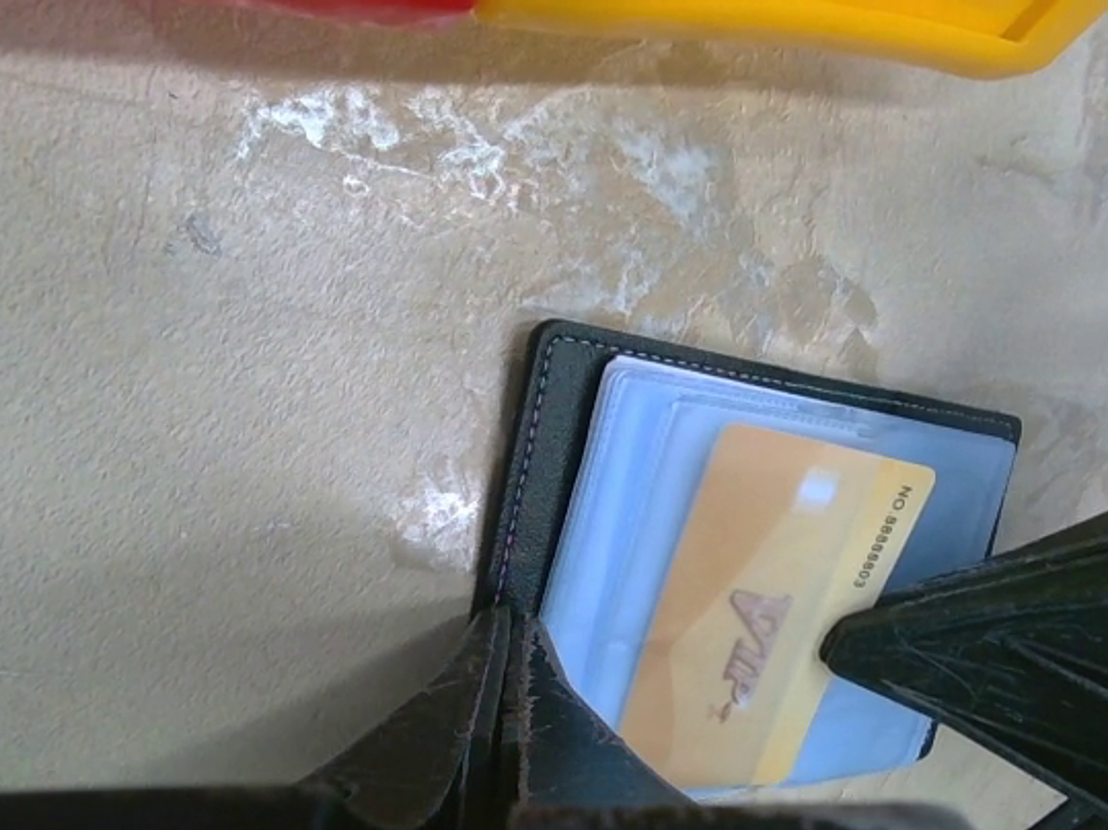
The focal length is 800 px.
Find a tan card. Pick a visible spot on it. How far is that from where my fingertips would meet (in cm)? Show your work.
Where the fingertips would meet: at (509, 632), depth ≈ 14.8 cm
Tan card: at (798, 524), depth ≈ 16.6 cm
Forward = object depth - fingertip depth = 16.6 - 14.8 = 1.8 cm
Right of the fingertips ≈ 5.9 cm
Down from the fingertips ≈ -1.9 cm
Distance = sqrt(forward^2 + right^2 + down^2) = sqrt(1.8^2 + 5.9^2 + (-1.9)^2) = 6.5 cm
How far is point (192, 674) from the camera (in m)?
0.127
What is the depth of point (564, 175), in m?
0.140
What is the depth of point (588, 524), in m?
0.151
